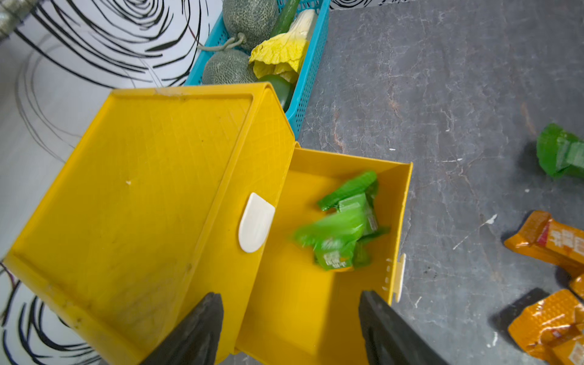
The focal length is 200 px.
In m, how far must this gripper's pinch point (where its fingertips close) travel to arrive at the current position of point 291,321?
0.15

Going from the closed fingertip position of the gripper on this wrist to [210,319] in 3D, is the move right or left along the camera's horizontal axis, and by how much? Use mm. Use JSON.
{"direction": "left", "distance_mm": 31}

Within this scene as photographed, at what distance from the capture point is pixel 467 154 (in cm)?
29.4

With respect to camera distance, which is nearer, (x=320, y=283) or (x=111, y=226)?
(x=111, y=226)

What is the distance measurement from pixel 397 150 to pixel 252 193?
0.28 m

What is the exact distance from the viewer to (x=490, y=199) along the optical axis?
0.27 metres

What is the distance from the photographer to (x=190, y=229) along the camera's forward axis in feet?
0.42

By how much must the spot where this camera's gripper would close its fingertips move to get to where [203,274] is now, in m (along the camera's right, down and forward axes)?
(-0.051, -0.001, 0.025)

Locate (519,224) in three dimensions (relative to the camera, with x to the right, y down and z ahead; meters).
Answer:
(0.281, 0.046, 0.248)

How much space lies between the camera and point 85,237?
15.9 centimetres

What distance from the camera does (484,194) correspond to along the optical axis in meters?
0.27

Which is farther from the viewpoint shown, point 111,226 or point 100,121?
point 100,121

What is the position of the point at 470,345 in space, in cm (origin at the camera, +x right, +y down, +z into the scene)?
(20.0, 16.7, 22.5)

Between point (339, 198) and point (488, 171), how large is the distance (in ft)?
0.73

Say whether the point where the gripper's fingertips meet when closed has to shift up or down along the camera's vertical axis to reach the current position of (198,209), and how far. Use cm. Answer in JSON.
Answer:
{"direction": "up", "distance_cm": 3.5}

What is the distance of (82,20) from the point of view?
29.3cm

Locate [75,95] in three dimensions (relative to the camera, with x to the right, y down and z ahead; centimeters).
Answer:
(-31.8, -12.3, 30.2)

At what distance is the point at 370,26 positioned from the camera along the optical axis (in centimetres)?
44.8

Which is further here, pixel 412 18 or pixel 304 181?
pixel 412 18

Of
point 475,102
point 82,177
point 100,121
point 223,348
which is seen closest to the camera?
point 223,348

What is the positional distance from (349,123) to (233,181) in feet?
0.99

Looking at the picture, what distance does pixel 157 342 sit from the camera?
106 millimetres

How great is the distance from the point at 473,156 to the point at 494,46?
0.20 m

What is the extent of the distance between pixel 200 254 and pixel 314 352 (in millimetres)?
162

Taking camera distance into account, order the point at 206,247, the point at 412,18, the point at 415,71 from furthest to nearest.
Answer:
the point at 412,18
the point at 415,71
the point at 206,247

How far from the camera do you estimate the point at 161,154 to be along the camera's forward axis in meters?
0.17

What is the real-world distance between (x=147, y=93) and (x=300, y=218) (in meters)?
0.20
